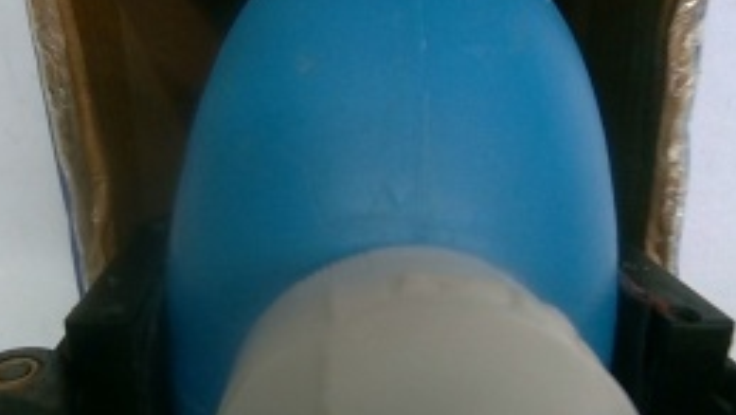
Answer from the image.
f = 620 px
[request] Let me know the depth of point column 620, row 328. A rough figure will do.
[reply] ~0.08 m.
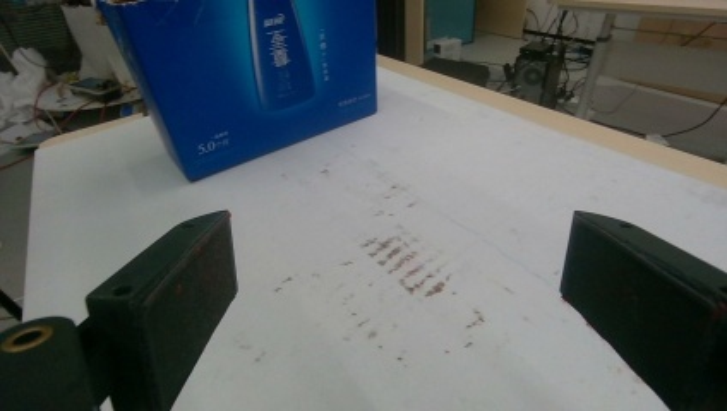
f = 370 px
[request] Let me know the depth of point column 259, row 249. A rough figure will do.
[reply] ~0.32 m.
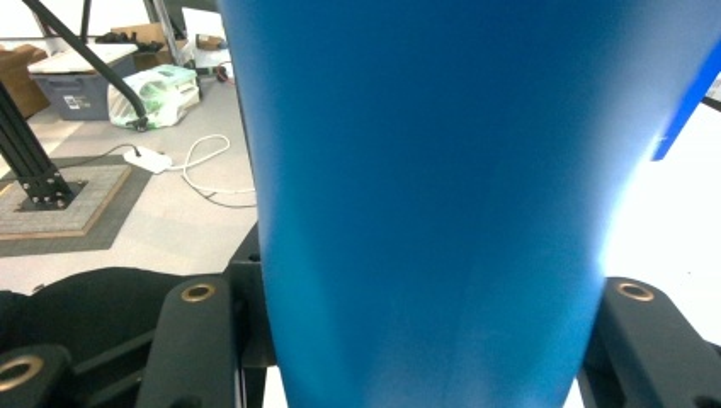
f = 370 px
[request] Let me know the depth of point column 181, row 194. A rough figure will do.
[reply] ~1.46 m.
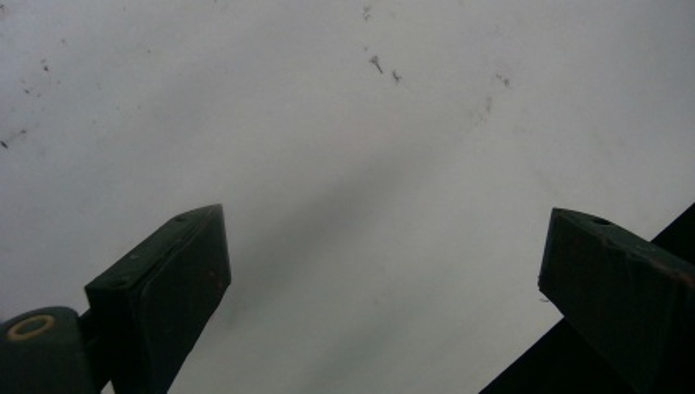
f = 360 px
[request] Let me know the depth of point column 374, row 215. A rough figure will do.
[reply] ~0.17 m.
